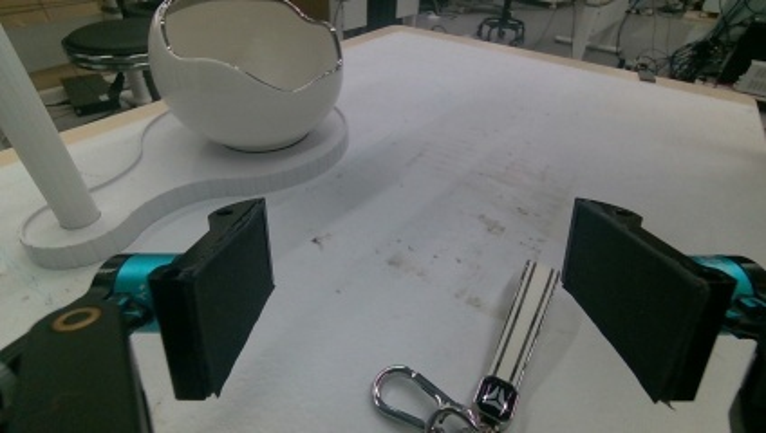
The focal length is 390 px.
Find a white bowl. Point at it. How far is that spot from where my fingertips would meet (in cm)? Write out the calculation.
Where the fingertips would meet: at (416, 242), depth ≈ 11.4 cm
White bowl: at (246, 58), depth ≈ 32.8 cm
Ahead = object depth − fingertip depth = 32.8 − 11.4 = 21.4 cm
Right of the fingertips ≈ -12.4 cm
Down from the fingertips ≈ -14.0 cm
Distance = √(ahead² + right² + down²) = √(21.4² + (-12.4)² + (-14.0)²) = 28.4 cm
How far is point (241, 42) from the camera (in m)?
0.317
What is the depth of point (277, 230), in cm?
25.1
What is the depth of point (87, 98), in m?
1.783
